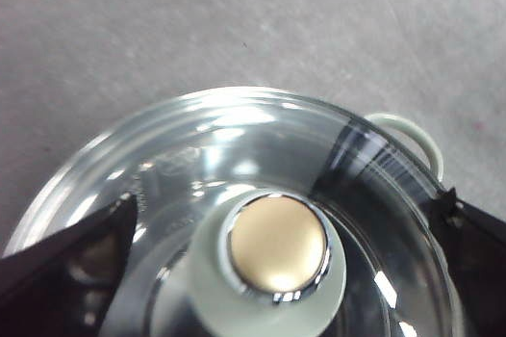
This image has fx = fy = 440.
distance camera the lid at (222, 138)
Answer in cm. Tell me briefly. The distance between the lens and the lid at (222, 138) is 30.1 centimetres.
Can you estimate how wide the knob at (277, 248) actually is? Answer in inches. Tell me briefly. A grasp on the knob at (277, 248) requires a jaw opening of about 1.6 inches.
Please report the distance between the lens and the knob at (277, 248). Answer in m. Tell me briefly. The distance from the camera to the knob at (277, 248) is 0.183 metres.
